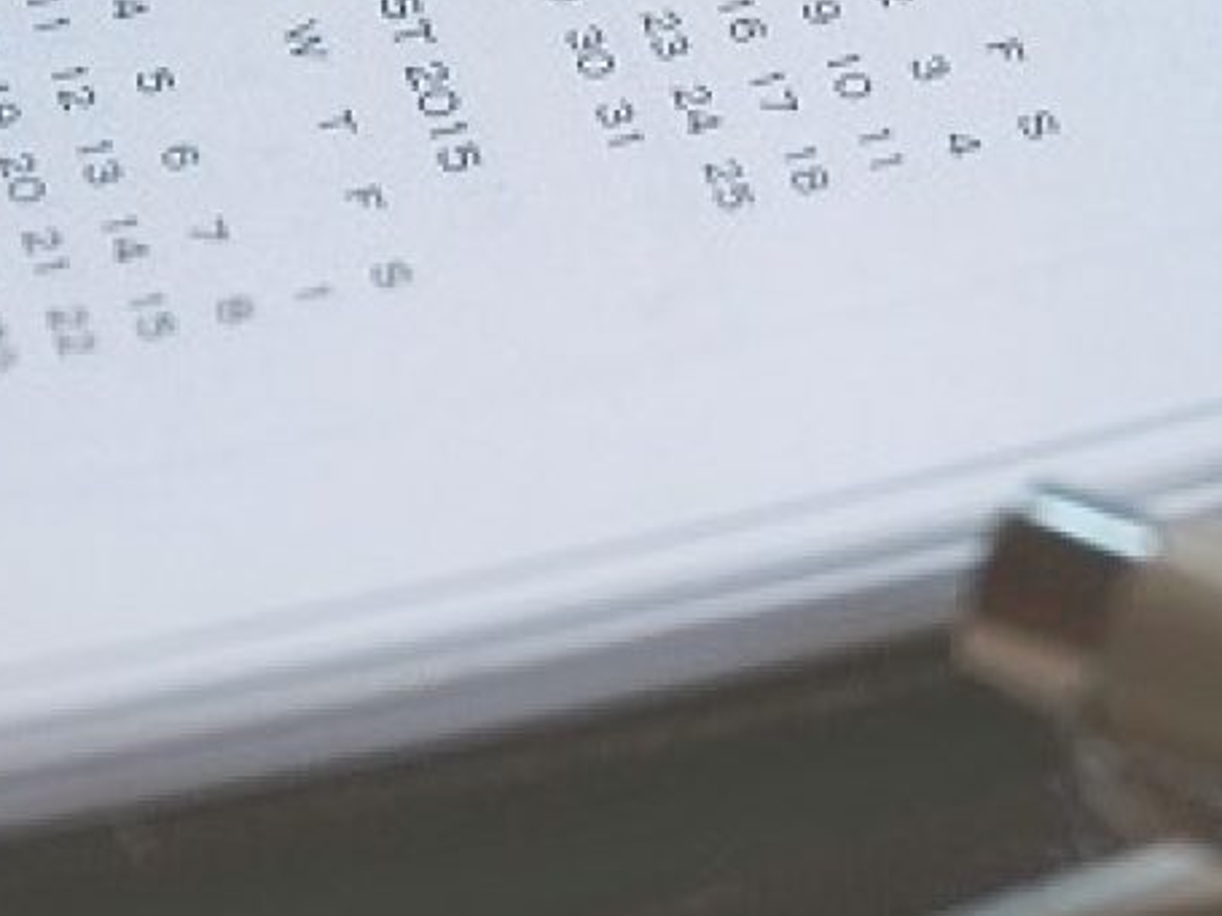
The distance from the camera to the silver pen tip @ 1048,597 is 33.6 centimeters.
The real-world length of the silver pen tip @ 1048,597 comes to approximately 1.0 centimeters.
